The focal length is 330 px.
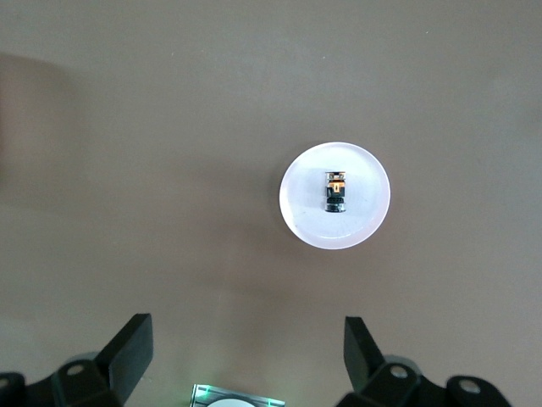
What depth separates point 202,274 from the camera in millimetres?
620

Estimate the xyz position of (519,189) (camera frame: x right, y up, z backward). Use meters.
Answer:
(0.420, 0.026, -0.554)

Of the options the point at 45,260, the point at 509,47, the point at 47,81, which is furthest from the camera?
the point at 45,260

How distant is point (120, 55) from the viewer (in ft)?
1.726

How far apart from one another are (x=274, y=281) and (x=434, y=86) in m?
0.429

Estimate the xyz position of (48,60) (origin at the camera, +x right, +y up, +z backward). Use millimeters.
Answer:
(-369, 237, -533)

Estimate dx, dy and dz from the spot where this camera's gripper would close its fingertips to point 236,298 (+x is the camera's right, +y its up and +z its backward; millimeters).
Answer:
(-59, -119, -466)

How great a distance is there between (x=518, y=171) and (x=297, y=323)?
473 mm

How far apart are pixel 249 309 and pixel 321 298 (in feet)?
0.461

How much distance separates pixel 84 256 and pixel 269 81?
0.472 m

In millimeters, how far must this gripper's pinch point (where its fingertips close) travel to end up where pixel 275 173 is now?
418

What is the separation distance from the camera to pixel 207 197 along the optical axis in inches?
22.88

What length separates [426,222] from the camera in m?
0.576

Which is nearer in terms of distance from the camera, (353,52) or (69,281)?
(353,52)

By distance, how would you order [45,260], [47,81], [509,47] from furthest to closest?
[45,260] → [47,81] → [509,47]

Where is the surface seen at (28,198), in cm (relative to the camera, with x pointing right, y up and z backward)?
(-45.0, 1.1, -59.6)

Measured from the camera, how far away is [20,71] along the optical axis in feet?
1.770

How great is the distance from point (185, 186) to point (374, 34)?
39.4 centimetres

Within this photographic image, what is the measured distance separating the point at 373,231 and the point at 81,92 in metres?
0.549

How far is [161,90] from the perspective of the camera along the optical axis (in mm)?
538

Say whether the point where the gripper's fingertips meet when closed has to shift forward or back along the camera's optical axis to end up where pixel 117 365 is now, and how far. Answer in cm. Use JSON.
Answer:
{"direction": "back", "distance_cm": 4.7}

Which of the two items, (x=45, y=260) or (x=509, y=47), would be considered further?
(x=45, y=260)

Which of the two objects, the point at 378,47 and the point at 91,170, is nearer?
the point at 378,47

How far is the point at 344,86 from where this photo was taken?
0.524m

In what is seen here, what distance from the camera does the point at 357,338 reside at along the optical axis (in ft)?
0.415

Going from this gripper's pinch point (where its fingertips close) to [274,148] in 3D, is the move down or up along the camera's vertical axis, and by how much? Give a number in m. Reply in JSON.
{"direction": "up", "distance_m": 0.154}

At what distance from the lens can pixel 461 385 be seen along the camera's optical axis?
0.317 feet
